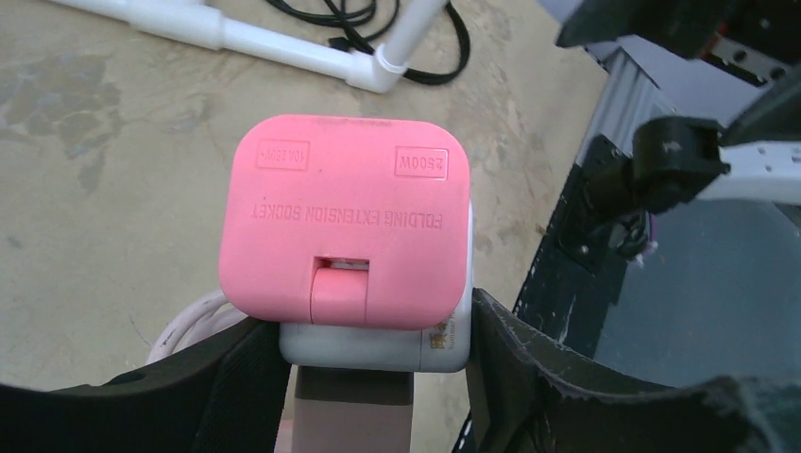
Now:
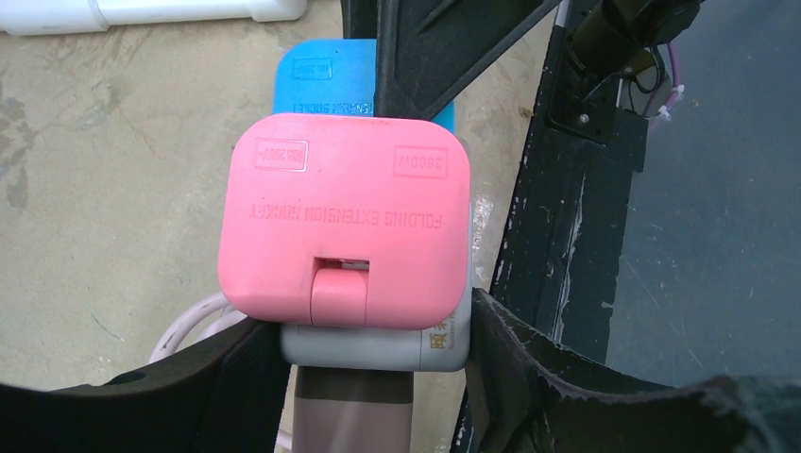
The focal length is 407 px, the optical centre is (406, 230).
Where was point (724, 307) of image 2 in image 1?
hidden
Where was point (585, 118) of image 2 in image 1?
[585, 249]
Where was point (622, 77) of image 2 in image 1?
[618, 224]
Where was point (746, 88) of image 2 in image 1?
[697, 257]
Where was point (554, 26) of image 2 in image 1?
[574, 164]
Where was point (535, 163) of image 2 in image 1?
[539, 276]
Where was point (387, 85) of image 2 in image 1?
moved
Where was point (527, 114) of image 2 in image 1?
[541, 231]
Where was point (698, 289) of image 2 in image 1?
hidden
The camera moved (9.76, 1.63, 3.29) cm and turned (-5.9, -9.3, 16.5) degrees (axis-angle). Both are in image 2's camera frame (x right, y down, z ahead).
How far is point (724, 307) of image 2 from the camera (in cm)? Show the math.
Same point in image 1: hidden, so can't triangulate
Estimated depth ≈ 38.7 cm
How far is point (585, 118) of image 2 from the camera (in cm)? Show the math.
Same point in image 1: (585, 249)
Lens distortion: small
Without the rotation = (585, 249) rotated by (5.9, 9.3, -16.5) degrees = (663, 140)
Shift in x = 663 − 585 = 78 px
Pixels from centre = 663 − 406 = 257 px
Depth = (focal length × move right − pixels from centre × move ahead) ÷ shift = (407 × 9.76 − 257 × 3.29) ÷ 78 = (3972.32 − 845.53) ÷ 78 = 3126.79 ÷ 78 = 40.1 cm
